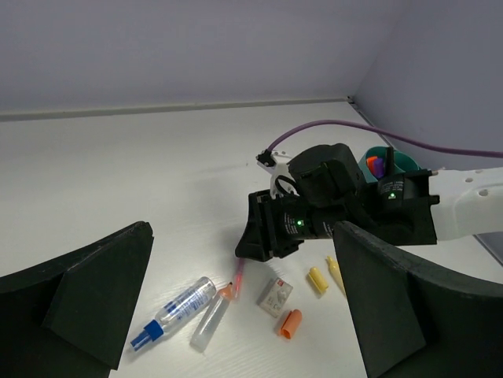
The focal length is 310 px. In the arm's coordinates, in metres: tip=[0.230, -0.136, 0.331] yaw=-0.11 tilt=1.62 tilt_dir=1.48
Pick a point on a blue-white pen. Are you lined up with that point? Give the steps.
Blue-white pen: at (174, 311)
Spot straight below the gripper: (183, 375)
Gap right in the picture: about -0.023 m
Gap up in the picture: about 0.072 m
Picture right, in the arm's axes = (cos(yaw), sin(yaw)) = (cos(-0.11), sin(-0.11)) = (0.994, -0.110)
Picture up, in the arm's axes = (-sin(yaw), cos(yaw)) = (0.110, 0.994)
Move = gap right * picture right + gap up * picture up = -0.023 * (0.994, -0.110) + 0.072 * (0.110, 0.994) = (-0.015, 0.074) m
Target = tip + move = (0.230, -0.136) + (-0.015, 0.074) = (0.215, -0.062) m
Distance to move = sqrt((-0.015)^2 + 0.074^2) = 0.076 m
Lined up (within 0.02 m)? 0.076 >= 0.02, so no
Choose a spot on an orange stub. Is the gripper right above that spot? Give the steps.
Orange stub: at (289, 322)
Spot straight below the gripper: (183, 375)
Gap right in the picture: about 0.142 m
Gap up in the picture: about 0.074 m
Picture right, in the arm's axes = (cos(yaw), sin(yaw)) = (cos(-0.11), sin(-0.11)) = (0.994, -0.110)
Picture up, in the arm's axes = (-sin(yaw), cos(yaw)) = (0.110, 0.994)
Move = gap right * picture right + gap up * picture up = 0.142 * (0.994, -0.110) + 0.074 * (0.110, 0.994) = (0.149, 0.058) m
Target = tip + move = (0.230, -0.136) + (0.149, 0.058) = (0.379, -0.078) m
Distance to move = sqrt(0.149^2 + 0.058^2) = 0.160 m
Lined up (within 0.02 m)? 0.160 >= 0.02, so no
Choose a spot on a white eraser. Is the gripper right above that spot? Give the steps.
White eraser: at (274, 296)
Spot straight below the gripper: (183, 375)
Gap right in the picture: about 0.122 m
Gap up in the picture: about 0.111 m
Picture right, in the arm's axes = (cos(yaw), sin(yaw)) = (cos(-0.11), sin(-0.11)) = (0.994, -0.110)
Picture up, in the arm's axes = (-sin(yaw), cos(yaw)) = (0.110, 0.994)
Move = gap right * picture right + gap up * picture up = 0.122 * (0.994, -0.110) + 0.111 * (0.110, 0.994) = (0.133, 0.097) m
Target = tip + move = (0.230, -0.136) + (0.133, 0.097) = (0.363, -0.039) m
Distance to move = sqrt(0.133^2 + 0.097^2) = 0.165 m
Lined up (within 0.02 m)? 0.165 >= 0.02, so no
